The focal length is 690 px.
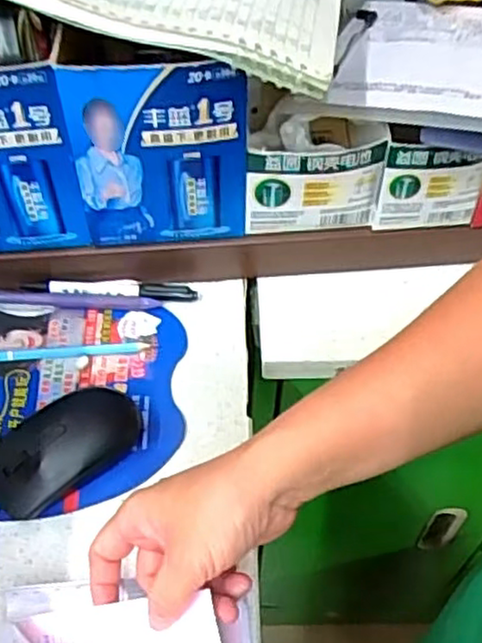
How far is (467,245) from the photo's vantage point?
574mm

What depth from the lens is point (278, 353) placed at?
0.526 meters

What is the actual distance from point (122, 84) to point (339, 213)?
188 millimetres

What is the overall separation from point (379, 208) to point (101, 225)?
20.9cm

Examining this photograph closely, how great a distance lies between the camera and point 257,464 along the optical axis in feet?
1.060

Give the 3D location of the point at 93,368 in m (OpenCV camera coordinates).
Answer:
(-0.111, 0.036, 0.514)

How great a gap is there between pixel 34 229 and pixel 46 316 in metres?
0.069

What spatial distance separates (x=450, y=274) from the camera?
1.900 ft

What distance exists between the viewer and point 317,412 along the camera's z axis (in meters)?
0.331

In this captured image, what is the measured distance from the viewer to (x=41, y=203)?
0.508 meters

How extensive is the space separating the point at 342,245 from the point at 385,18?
174 mm

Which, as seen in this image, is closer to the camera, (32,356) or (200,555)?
(200,555)

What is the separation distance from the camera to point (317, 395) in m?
0.336

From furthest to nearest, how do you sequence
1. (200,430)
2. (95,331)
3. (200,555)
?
1. (95,331)
2. (200,430)
3. (200,555)

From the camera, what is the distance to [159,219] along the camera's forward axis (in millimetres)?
524

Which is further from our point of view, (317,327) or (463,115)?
(317,327)

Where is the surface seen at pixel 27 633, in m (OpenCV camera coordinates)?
(-0.122, 0.178, 0.369)

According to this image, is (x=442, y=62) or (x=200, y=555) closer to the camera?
(x=200, y=555)

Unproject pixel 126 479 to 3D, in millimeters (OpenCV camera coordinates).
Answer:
(-78, 107, 456)

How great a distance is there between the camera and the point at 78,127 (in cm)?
46.3

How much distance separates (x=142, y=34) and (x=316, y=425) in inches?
10.06

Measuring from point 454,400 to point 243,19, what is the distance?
264 mm

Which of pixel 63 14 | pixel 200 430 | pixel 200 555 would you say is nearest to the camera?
pixel 200 555
